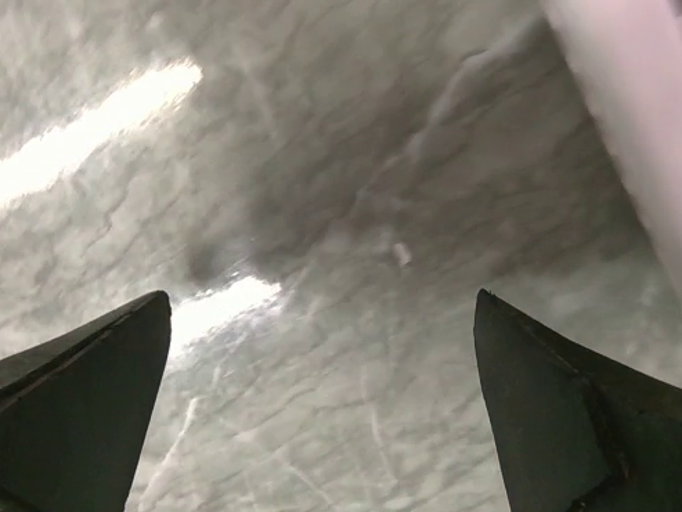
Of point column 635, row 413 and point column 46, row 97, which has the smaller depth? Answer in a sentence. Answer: Of point column 635, row 413 and point column 46, row 97, the camera is closer to point column 635, row 413.
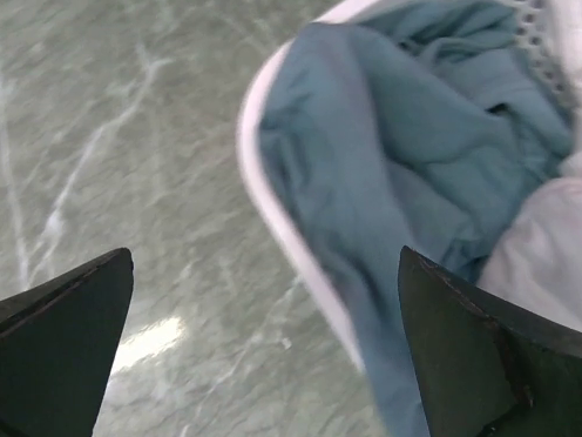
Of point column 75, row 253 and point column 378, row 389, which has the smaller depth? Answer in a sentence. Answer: Of point column 75, row 253 and point column 378, row 389, the camera is closer to point column 378, row 389.
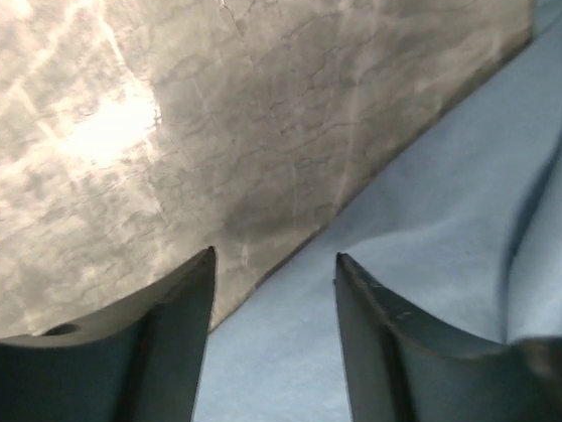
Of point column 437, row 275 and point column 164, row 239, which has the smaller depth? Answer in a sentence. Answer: Of point column 437, row 275 and point column 164, row 239, the camera is closer to point column 164, row 239.
